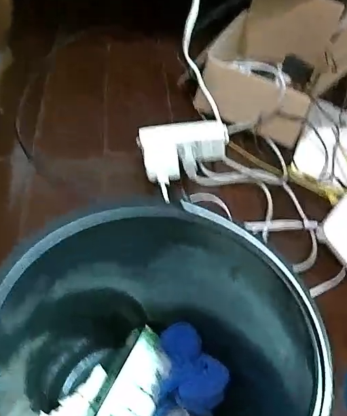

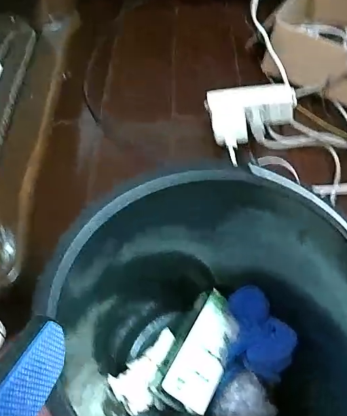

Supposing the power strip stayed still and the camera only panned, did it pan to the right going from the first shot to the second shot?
No.
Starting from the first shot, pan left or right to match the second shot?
Left.
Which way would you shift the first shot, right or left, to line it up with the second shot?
Right.
